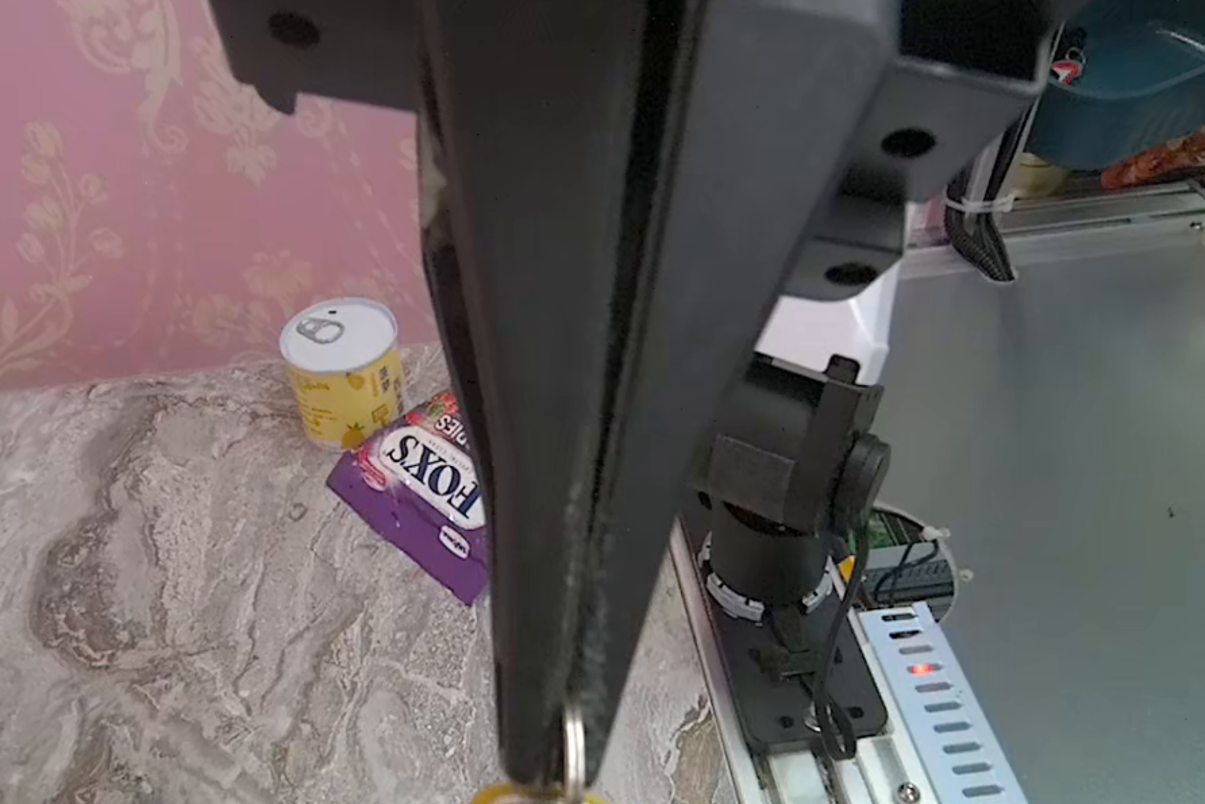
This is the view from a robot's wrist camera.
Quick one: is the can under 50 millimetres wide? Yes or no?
no
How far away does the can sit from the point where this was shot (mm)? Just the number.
577
